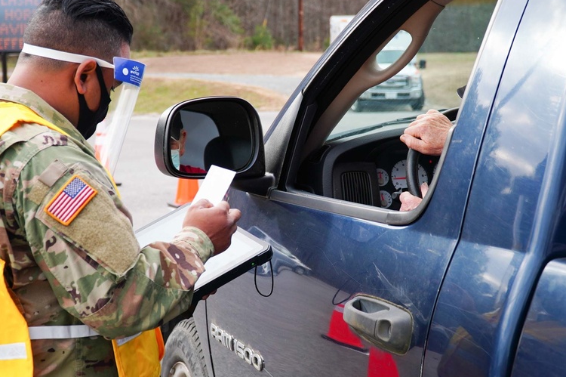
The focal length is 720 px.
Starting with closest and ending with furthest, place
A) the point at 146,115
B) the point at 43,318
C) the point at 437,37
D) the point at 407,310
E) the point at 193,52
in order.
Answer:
the point at 407,310, the point at 43,318, the point at 437,37, the point at 146,115, the point at 193,52

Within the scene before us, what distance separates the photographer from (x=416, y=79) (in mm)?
3239

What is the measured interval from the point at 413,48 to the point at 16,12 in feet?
84.6

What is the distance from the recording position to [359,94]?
254 cm

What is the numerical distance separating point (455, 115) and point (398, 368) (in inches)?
61.4

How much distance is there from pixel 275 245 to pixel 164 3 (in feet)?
158

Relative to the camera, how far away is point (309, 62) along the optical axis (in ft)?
128

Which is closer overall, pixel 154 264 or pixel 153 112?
pixel 154 264

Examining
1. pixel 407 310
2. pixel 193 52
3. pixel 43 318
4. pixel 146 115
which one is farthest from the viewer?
pixel 193 52

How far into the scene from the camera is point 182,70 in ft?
117

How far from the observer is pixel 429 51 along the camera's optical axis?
279 centimetres

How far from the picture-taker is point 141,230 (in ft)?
9.09

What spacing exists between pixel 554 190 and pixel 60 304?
1.11 meters

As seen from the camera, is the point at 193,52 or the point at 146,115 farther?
the point at 193,52

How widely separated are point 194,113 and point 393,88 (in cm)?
101

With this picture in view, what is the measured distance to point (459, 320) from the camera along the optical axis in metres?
1.34

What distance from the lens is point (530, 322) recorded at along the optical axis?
1202 millimetres

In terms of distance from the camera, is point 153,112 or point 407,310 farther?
point 153,112

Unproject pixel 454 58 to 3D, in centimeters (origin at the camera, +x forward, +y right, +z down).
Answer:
(303, 72, -54)

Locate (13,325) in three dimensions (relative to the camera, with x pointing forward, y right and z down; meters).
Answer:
(1.68, -0.63, 0.32)

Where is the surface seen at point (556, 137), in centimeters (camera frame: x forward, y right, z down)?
(127, 48, -9)

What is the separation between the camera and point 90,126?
1.97 meters

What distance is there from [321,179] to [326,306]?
74 centimetres
